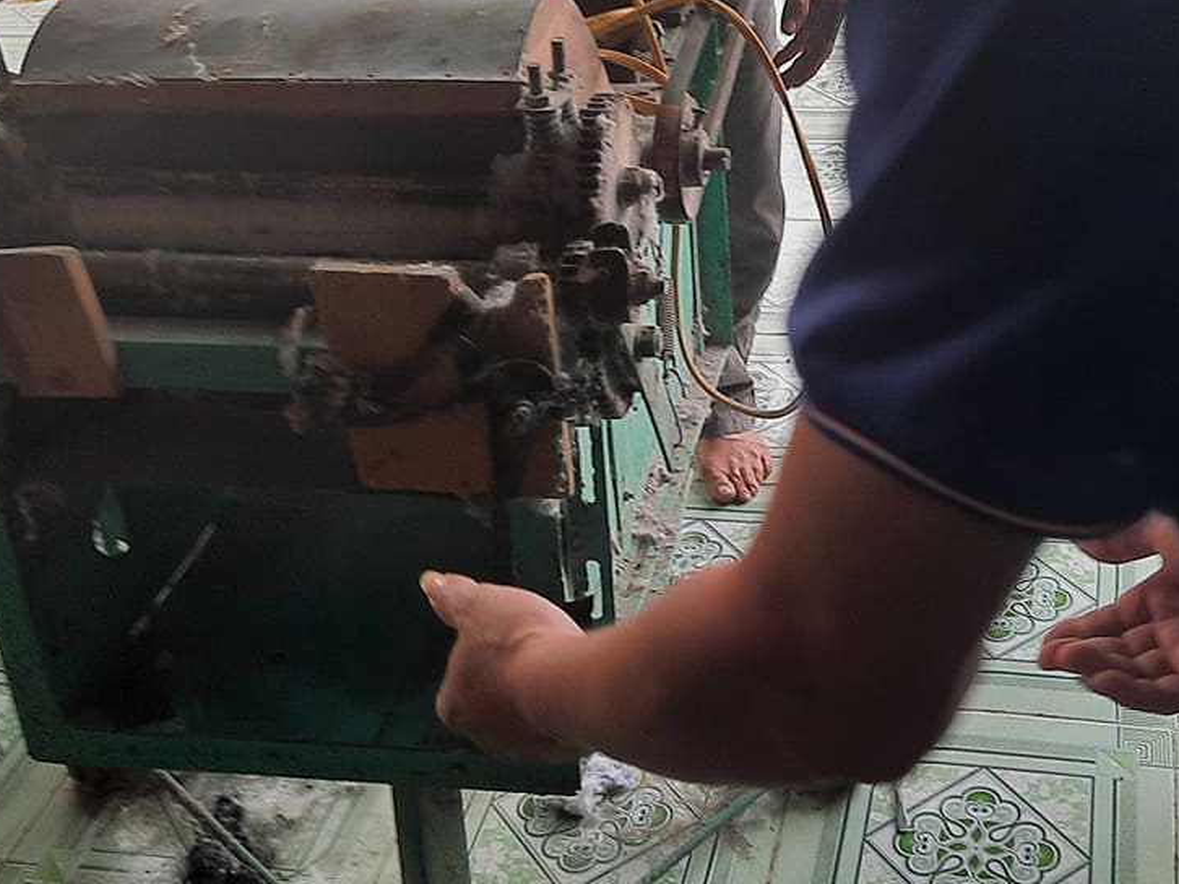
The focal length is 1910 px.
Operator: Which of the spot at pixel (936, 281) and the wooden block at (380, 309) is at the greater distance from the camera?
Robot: The wooden block at (380, 309)
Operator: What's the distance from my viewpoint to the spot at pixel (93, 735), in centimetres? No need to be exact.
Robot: 200 centimetres
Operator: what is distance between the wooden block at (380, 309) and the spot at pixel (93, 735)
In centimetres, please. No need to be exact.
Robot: 65 centimetres
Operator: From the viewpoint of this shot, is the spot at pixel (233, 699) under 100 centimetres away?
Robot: No
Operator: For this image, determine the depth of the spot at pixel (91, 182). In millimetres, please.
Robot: 1887 millimetres
